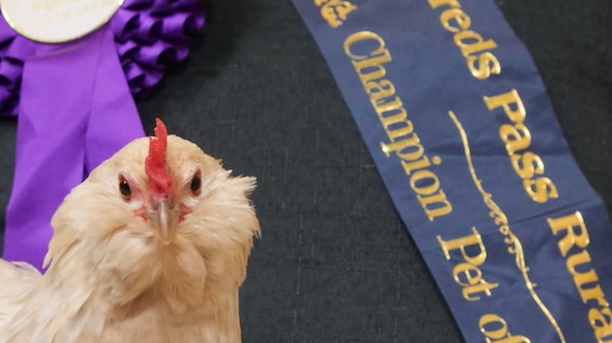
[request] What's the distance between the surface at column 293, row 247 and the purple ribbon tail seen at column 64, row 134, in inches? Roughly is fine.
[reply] 6 inches
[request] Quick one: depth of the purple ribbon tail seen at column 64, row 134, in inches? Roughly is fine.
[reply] 33 inches
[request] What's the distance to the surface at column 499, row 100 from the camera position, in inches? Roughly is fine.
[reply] 33 inches
